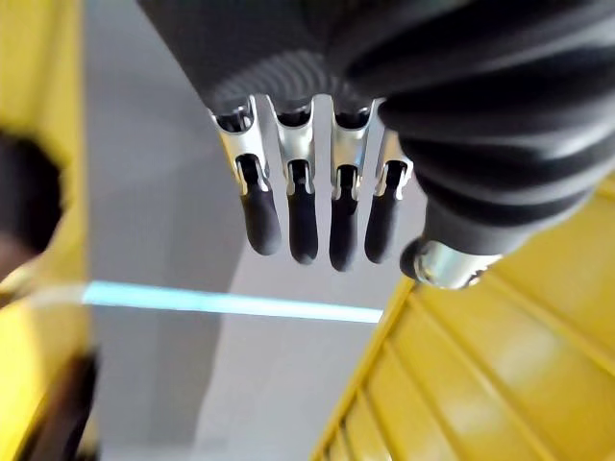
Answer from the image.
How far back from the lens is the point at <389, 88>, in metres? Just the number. 0.06
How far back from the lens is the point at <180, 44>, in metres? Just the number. 0.07
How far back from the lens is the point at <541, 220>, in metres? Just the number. 0.06
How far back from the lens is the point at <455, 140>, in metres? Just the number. 0.06
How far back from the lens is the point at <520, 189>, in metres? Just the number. 0.05
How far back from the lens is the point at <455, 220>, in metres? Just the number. 0.07
